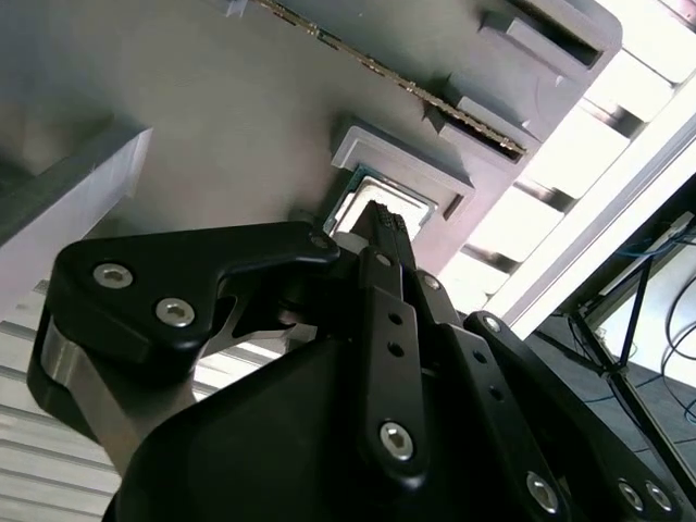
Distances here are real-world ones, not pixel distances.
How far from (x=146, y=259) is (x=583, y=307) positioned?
50.73 inches

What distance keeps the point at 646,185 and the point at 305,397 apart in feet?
0.635

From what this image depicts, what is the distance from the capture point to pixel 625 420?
1748mm

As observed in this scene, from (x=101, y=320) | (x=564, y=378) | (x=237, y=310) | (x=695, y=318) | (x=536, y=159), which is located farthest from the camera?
(x=564, y=378)

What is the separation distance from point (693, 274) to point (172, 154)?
1.345 metres

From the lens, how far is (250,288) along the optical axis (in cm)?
10.0

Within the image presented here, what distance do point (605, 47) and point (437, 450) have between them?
131 millimetres

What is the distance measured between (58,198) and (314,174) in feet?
0.303

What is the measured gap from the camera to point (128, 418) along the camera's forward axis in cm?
6.6

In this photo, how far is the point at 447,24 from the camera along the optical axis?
150 millimetres

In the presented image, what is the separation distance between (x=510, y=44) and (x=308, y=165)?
8.8cm

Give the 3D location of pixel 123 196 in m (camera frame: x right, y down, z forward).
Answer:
(-0.097, -0.027, 0.185)

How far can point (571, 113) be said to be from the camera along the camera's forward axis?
0.566 ft

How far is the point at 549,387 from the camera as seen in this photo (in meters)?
0.099

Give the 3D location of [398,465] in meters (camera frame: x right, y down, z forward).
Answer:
(0.007, 0.029, 0.061)

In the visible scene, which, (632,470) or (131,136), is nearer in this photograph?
(632,470)

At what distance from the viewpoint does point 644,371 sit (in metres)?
1.481

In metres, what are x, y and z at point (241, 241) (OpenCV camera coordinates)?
(-0.025, -0.004, 0.100)

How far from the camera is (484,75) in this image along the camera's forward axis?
159 mm

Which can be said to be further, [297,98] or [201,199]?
[201,199]

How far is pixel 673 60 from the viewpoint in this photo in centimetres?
16.3

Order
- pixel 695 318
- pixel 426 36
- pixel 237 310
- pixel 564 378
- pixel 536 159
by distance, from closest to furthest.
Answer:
pixel 237 310 < pixel 426 36 < pixel 536 159 < pixel 695 318 < pixel 564 378

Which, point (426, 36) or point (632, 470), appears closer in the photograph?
point (632, 470)
